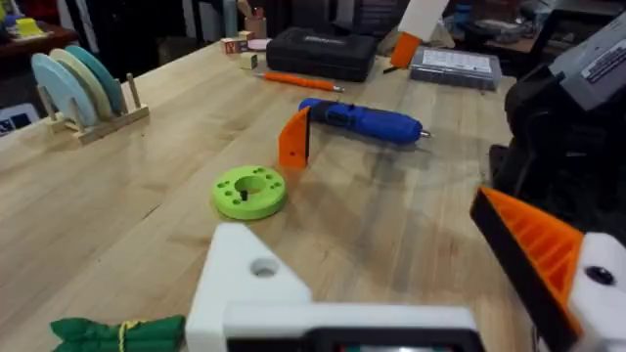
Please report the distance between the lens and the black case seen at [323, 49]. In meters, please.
It's 0.789m away.
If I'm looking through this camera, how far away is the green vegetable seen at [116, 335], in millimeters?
The green vegetable seen at [116, 335] sits about 278mm away.
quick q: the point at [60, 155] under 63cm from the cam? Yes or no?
yes
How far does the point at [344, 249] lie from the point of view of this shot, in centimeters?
38.4cm, roughly.
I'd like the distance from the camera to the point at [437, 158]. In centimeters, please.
About 54.4cm.
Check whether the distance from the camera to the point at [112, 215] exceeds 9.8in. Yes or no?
yes
